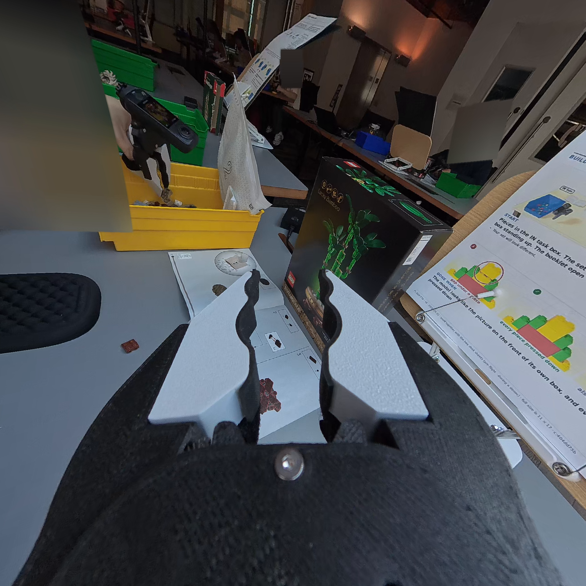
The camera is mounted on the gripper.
(1) Give me the range from the camera to the small brown brick at <130, 346>. Give it in centimetres.
Solution: 33.8 cm
(2) Give me the range from the camera to the tan brick at <166, 196>. Give it in centimetres.
Solution: 54.5 cm
(3) Give me the range from the camera to the white numbered bag at <238, 158>. Give it in centimetres.
Solution: 50.8 cm
